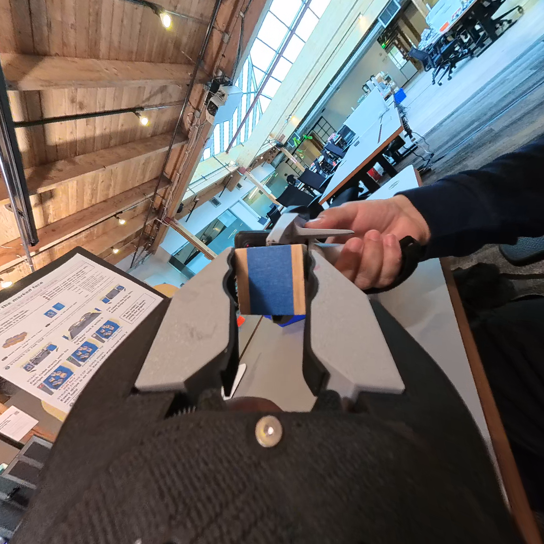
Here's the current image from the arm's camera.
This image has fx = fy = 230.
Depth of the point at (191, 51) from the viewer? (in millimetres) 3481 millimetres
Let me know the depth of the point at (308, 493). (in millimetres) 41 millimetres
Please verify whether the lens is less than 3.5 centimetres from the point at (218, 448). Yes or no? no
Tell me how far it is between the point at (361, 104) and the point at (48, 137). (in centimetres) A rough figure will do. 384 centimetres
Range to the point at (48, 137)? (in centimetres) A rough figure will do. 267 centimetres
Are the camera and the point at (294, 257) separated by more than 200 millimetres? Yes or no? no
